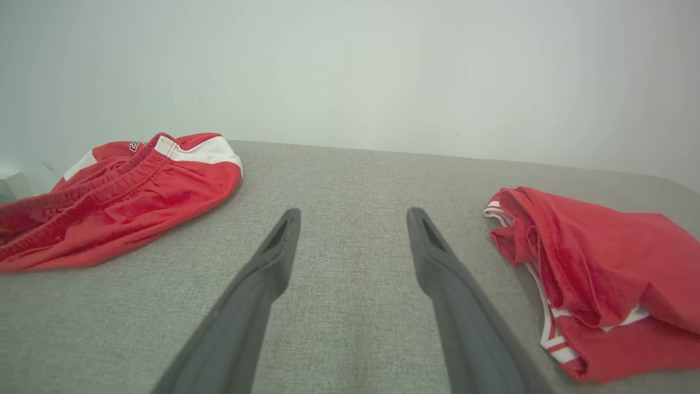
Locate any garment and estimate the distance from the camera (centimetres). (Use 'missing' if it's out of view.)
(602, 267), 19.1 cm
